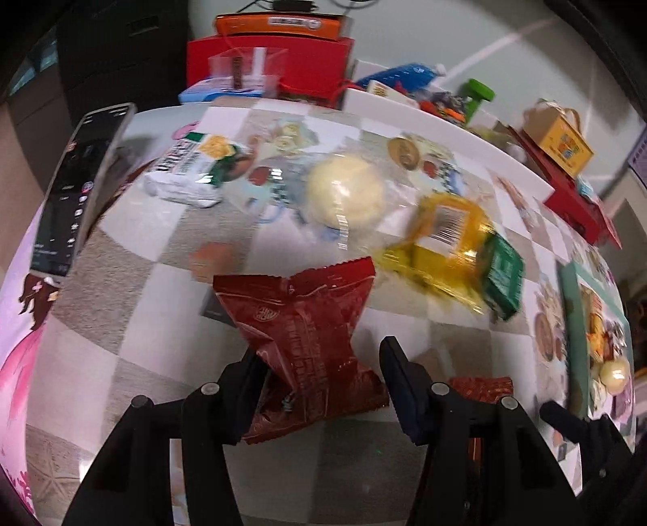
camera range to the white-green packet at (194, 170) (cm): 14.6
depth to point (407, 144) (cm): 24.2
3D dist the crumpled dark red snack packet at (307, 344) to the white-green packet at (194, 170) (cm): 14.3
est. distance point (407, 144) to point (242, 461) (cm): 31.6
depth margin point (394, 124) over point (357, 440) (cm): 17.3
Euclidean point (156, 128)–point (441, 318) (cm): 36.5
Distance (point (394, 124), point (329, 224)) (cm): 23.6
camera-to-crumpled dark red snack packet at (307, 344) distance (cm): 8.9
